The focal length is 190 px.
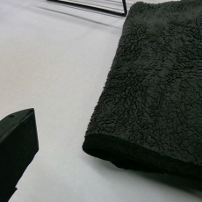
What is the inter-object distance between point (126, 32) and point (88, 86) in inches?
2.86

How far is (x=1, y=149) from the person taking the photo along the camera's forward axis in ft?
0.216

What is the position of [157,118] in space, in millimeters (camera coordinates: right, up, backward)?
(40, -12, -133)

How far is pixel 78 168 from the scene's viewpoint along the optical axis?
0.145m

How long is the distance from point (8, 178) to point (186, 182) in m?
0.105

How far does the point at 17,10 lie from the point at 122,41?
281mm

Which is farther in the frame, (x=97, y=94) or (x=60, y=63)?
(x=60, y=63)

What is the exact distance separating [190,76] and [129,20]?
109mm

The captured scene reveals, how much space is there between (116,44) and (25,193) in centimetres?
17.9

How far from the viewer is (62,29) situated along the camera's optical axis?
0.286 meters

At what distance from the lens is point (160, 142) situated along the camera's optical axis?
0.123 m

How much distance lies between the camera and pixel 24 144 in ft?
0.262

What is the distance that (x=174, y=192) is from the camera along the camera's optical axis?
0.118m

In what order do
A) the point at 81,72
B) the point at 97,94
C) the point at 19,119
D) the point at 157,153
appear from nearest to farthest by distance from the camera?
the point at 19,119
the point at 157,153
the point at 97,94
the point at 81,72

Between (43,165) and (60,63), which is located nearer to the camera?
(43,165)

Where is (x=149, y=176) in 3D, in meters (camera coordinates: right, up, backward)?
(0.033, -0.052, -0.128)

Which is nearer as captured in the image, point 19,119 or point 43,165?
point 19,119

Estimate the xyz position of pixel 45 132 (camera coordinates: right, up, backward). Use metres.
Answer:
(-0.050, -0.029, -0.174)

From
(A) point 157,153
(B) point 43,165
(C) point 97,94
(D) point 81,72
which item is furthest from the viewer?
(D) point 81,72

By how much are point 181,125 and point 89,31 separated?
0.190 metres

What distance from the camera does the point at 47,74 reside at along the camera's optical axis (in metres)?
0.228

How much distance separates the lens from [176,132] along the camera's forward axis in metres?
0.124

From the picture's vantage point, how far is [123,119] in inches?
5.37
